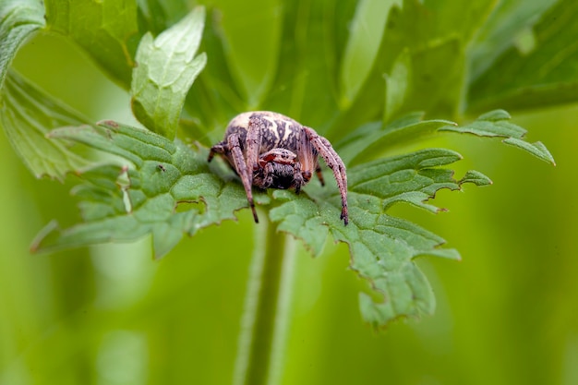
A straight line from the point at (x=166, y=60) to the spider located at (x=278, y=155) would be 15mm long.
Checking the leaf with holes located at (x=379, y=228) against the point at (x=497, y=66), the one with less depth is the leaf with holes located at (x=379, y=228).
The depth of the spider located at (x=278, y=155) is 105mm.
The camera sees the point at (x=116, y=231) at a depth of 82mm.
